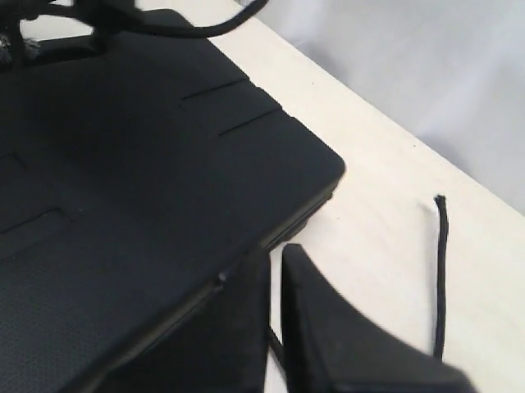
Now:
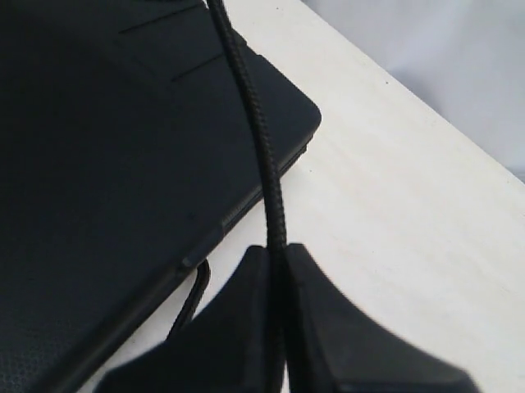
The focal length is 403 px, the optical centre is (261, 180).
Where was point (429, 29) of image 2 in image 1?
[451, 97]
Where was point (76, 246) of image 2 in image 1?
[139, 255]
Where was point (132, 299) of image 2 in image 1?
[178, 300]
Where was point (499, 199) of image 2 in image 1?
out of view
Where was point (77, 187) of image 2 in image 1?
[142, 210]
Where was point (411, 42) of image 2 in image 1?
[435, 110]
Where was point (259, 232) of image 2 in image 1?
hidden
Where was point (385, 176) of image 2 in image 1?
[412, 228]
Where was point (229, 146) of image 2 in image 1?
[263, 188]
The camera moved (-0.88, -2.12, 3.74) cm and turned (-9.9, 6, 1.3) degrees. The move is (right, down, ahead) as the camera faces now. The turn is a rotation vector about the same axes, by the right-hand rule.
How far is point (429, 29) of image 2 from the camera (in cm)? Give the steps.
Same point in image 1: (451, 97)
Lens distortion: small
With the camera's turn undone = (451, 97) rotated by (9.9, -6, -1.3) degrees = (407, 22)
Shift in x = 407 - 429 = -22 px
Pixels from centre = 407 - 261 = 146 px
Depth = (focal length * move right - pixels from centre * move ahead) / shift = (403 * (-0.88) - 146 * 3.74) / (-22) = (-354.64 - 546.04) / (-22) = -900.68 / (-22) = 40.9 cm
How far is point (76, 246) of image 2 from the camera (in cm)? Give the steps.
Same point in image 1: (139, 255)
Lens distortion: small
With the camera's turn undone = (139, 255) rotated by (9.9, -6, -1.3) degrees = (95, 189)
Shift in y = 189 - 246 = -57 px
Pixels from centre = 189 - 180 = 9 px
Depth = (focal length * move down - pixels from centre * move ahead) / shift = (403 * (-2.12) - 9 * 3.74) / (-57) = (-854.36 - 33.66) / (-57) = -888.02 / (-57) = 15.6 cm
